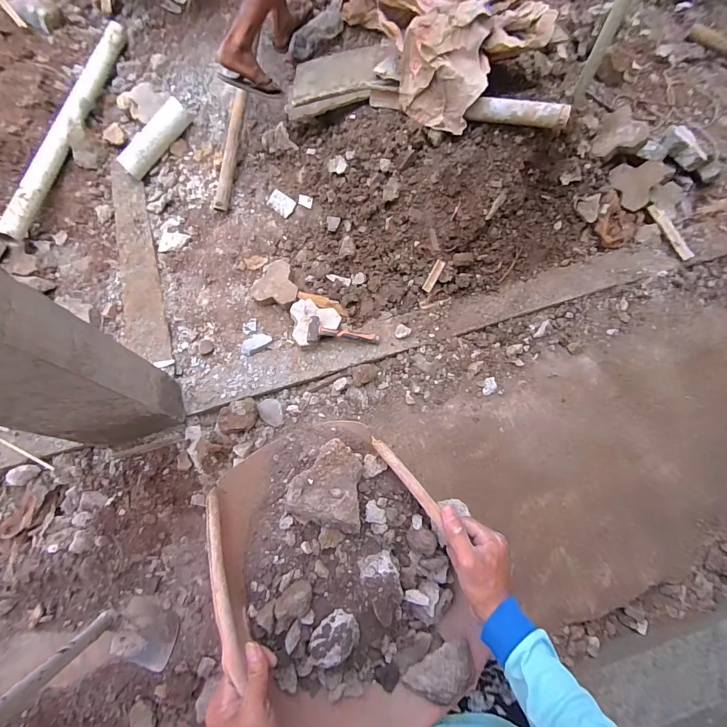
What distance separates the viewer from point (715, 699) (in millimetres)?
1052

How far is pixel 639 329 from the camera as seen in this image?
5.058 ft

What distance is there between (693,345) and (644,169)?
0.78 m

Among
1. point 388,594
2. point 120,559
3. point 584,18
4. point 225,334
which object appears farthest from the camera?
point 584,18

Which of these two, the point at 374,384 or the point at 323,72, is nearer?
the point at 374,384

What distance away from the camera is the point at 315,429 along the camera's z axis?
1.871 ft

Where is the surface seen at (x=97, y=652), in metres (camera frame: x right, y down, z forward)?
(-0.875, 0.951, 1.234)

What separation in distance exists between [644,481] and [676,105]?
6.320ft

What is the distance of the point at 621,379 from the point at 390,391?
3.006 ft

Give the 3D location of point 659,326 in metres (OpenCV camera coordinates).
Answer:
(1.221, -0.152, 1.546)

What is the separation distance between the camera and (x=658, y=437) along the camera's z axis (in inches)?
55.85

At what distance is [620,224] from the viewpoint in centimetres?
165.7

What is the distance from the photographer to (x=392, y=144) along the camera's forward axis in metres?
1.43

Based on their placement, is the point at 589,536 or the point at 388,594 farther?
the point at 589,536

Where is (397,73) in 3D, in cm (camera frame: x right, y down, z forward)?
(13.1, -110.8, 143.0)

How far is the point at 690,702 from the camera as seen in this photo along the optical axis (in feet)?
3.46

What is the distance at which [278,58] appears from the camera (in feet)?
5.86

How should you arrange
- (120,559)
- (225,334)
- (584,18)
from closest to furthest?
(120,559)
(225,334)
(584,18)

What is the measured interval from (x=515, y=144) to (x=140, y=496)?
187.0 cm

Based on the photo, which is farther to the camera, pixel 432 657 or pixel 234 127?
pixel 234 127

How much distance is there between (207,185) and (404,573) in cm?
186.2

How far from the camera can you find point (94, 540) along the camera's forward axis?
1.27 m

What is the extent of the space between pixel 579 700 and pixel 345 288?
1.42 m
